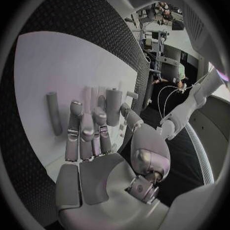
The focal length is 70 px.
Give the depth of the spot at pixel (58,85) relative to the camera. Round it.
7 cm
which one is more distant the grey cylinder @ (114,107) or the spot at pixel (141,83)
the spot at pixel (141,83)
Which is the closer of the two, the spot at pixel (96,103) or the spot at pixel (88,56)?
the spot at pixel (88,56)
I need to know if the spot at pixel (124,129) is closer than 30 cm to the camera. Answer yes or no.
no
